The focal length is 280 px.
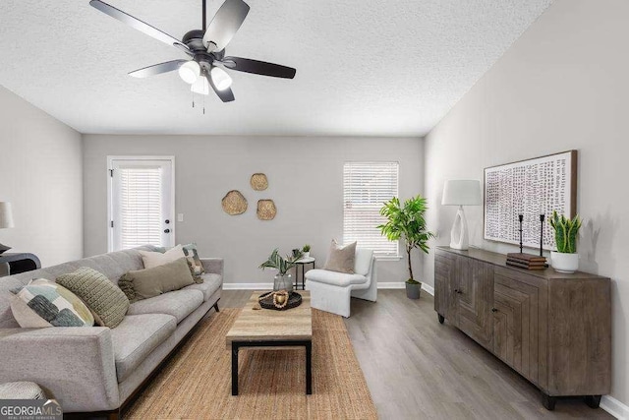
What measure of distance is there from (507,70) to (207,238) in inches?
181

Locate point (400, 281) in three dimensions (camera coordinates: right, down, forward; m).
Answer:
(1.47, 1.23, 4.85)

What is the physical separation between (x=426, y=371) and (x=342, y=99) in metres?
3.17

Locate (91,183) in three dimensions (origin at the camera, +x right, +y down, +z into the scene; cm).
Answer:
(-367, -44, 468)

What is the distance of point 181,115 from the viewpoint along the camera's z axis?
13.6ft

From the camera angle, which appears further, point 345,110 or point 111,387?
point 345,110

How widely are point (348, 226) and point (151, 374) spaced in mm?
3398

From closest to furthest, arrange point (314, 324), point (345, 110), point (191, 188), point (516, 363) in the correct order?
point (516, 363)
point (314, 324)
point (345, 110)
point (191, 188)

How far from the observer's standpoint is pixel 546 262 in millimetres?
2354

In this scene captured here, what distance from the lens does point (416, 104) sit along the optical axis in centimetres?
384

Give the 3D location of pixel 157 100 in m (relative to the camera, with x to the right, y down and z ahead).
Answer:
(-2.08, -1.45, 3.76)

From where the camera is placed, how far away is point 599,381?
6.15ft

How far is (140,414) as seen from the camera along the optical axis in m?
1.83

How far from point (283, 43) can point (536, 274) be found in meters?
2.95

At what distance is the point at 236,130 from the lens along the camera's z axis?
459cm

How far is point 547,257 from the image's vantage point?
7.92 ft

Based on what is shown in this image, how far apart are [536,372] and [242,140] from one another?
4558 millimetres

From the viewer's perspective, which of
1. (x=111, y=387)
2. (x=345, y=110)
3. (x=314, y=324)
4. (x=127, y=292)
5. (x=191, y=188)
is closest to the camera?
(x=111, y=387)

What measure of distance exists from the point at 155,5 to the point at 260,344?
2871 millimetres

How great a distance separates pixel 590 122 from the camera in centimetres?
207

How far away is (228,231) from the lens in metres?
4.77

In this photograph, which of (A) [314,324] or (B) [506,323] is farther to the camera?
(A) [314,324]

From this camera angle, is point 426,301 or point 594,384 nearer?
point 594,384
